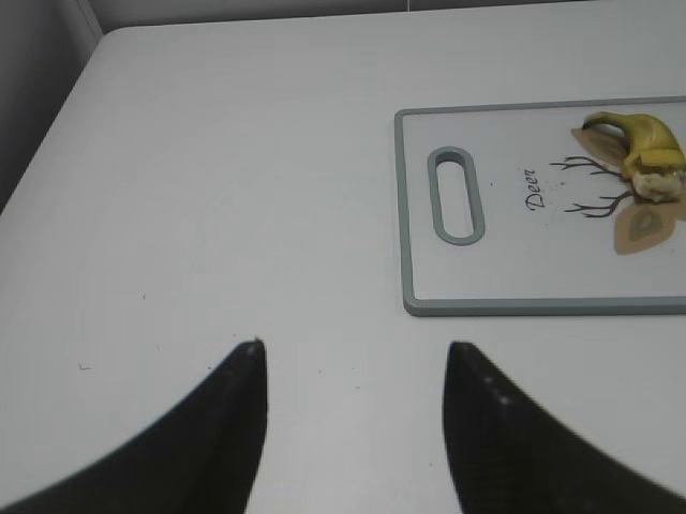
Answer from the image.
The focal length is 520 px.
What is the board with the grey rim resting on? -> The board is resting on a white table.
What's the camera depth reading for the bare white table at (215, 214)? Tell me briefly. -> Close to 0.456 m.
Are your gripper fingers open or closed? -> My gripper fingers are open, with a gap between them.
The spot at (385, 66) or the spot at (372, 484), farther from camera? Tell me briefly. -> I think the spot at (385, 66).
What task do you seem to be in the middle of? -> Possibly reaching for a cutting board
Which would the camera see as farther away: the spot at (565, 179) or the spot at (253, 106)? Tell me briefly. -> The spot at (253, 106) is deeper.
